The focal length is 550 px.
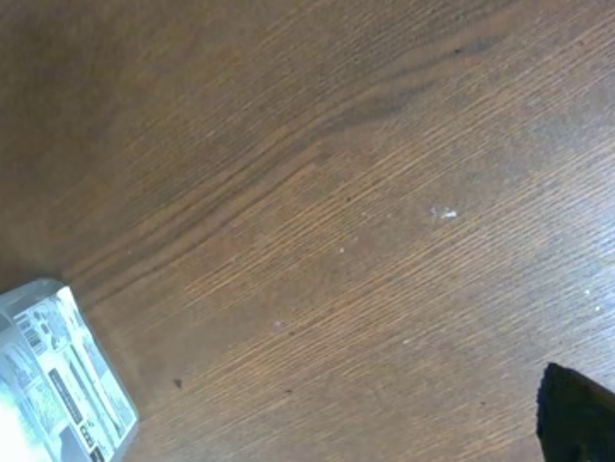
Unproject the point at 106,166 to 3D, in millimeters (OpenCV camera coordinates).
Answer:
(-117, -37, 306)

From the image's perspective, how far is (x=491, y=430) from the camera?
0.32 m

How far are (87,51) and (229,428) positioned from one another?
9.27 inches

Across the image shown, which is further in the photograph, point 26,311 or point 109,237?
point 109,237

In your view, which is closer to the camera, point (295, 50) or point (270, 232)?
point (295, 50)

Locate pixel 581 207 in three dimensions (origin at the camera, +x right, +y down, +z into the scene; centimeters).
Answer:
(13.3, -1.2, 29.1)

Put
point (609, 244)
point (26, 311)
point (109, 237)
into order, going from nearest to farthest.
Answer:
point (26, 311)
point (609, 244)
point (109, 237)

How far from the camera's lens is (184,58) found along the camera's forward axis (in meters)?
0.29

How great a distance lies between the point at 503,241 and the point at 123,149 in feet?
0.69

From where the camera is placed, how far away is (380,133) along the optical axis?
291 millimetres

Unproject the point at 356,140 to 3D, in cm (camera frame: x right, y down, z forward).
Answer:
(2.5, -4.7, 29.3)

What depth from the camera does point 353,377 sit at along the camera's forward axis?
32.0cm

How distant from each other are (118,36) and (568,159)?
0.24 m

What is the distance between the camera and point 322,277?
0.31 m

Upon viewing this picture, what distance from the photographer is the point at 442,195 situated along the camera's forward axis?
29.5 centimetres

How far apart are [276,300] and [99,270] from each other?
0.354 feet

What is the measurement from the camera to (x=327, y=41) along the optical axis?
0.931ft

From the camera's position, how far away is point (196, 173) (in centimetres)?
30.3

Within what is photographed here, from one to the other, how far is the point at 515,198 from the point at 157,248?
0.19 meters

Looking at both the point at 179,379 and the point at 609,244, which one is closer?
the point at 609,244

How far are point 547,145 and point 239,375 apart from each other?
205mm

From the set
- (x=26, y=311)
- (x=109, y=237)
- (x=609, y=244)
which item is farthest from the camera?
(x=109, y=237)

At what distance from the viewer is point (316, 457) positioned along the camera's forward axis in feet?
1.09
